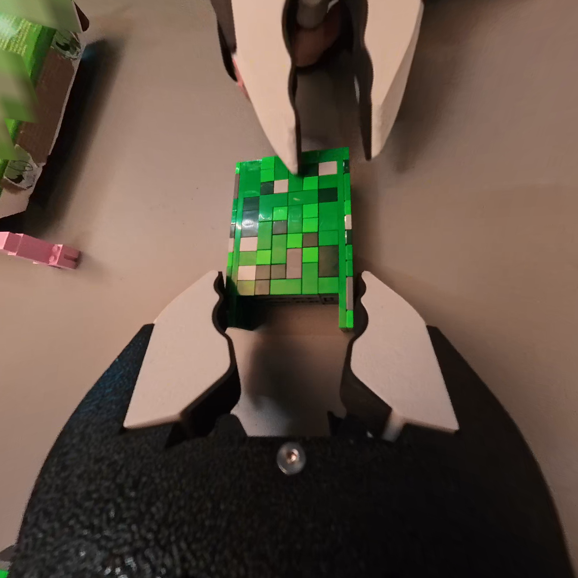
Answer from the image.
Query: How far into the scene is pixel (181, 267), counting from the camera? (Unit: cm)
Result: about 17.4 centimetres
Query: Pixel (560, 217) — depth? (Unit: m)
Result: about 0.130 metres
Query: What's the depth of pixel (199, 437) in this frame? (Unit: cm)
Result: about 6.8 centimetres
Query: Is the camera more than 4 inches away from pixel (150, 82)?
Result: yes
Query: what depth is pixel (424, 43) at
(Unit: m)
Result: about 0.173 metres
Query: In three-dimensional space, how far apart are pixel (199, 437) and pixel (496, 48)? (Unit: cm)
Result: about 27.3 centimetres
